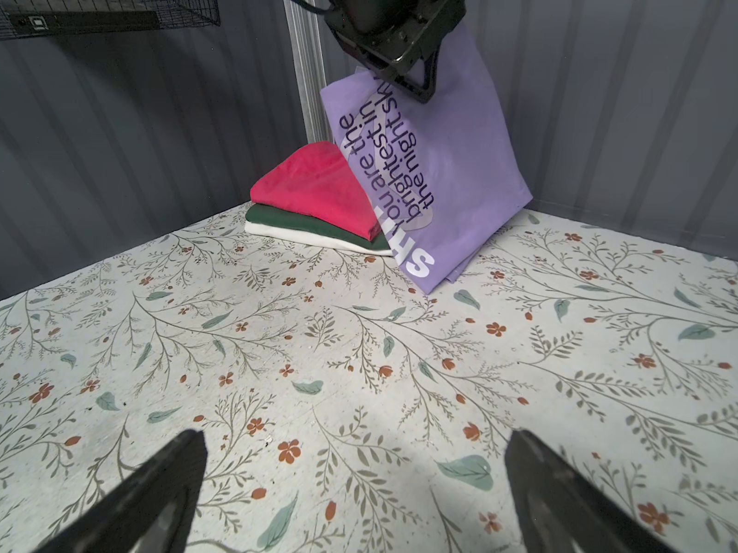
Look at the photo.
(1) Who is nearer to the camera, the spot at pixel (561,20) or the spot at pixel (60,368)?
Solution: spot at pixel (60,368)
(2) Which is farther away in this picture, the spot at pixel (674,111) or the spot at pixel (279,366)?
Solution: spot at pixel (674,111)
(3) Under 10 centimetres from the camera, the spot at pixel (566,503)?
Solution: Yes.
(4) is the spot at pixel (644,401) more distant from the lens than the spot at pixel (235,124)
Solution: No.
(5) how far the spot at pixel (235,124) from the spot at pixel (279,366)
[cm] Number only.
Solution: 52.0
